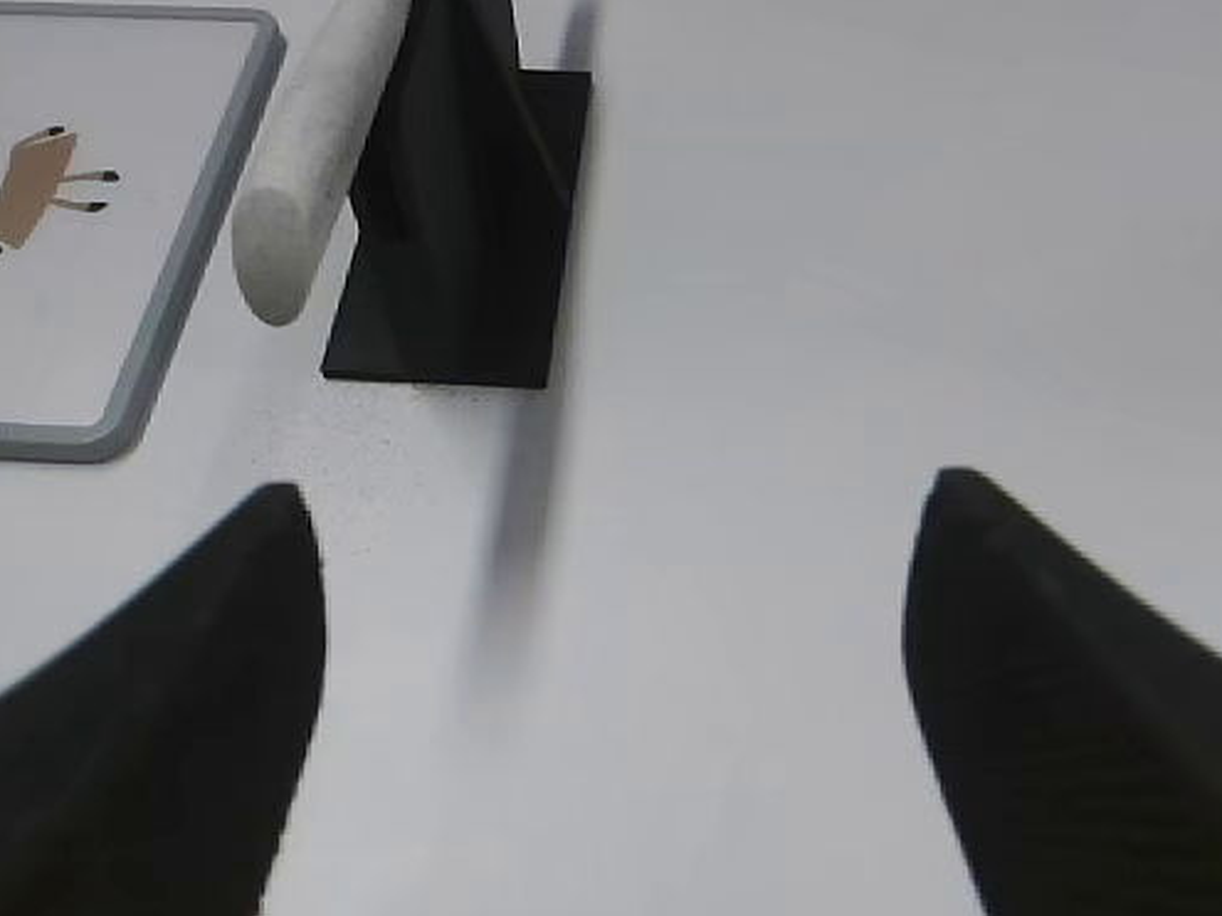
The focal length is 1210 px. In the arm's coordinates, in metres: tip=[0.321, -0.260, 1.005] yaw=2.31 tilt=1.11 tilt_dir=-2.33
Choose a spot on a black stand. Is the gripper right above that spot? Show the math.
Black stand: at (455, 196)
Spot straight below the gripper: below the picture
Error right in the picture ≈ -0.071 m
Error up in the picture ≈ 0.222 m
Picture right, in the arm's axes = (cos(yaw), sin(yaw)) = (cos(2.31), sin(2.31)) = (-0.674, 0.739)
Picture up, in the arm's axes = (-sin(yaw), cos(yaw)) = (-0.739, -0.674)
Move = error right × picture right + error up × picture up = -0.071 × (-0.674, 0.739) + 0.222 × (-0.739, -0.674) = (-0.116, -0.202) m
Target = tip + move = (0.321, -0.260) + (-0.116, -0.202) = (0.205, -0.462) m
Length of the move = √((-0.116)² + (-0.202)²) = 0.233 m
Lined up (within 0.02 m)? 0.233 ≥ 0.02, so no
